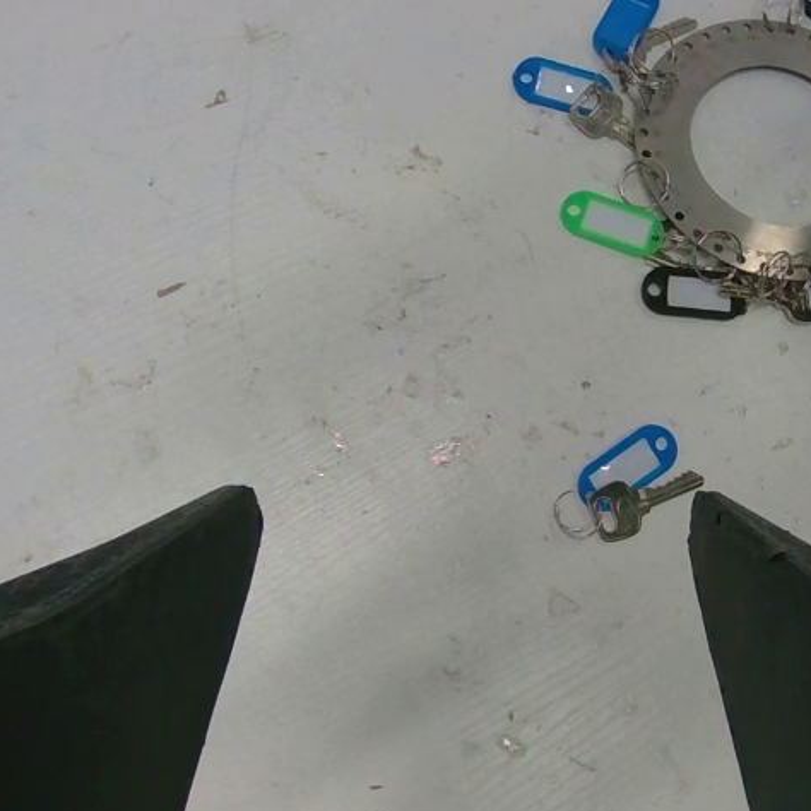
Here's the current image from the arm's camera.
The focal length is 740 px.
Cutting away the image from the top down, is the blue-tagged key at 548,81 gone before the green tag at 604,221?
yes
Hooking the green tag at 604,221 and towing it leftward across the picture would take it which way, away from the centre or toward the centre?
toward the centre
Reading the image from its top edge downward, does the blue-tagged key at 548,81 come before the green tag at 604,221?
yes
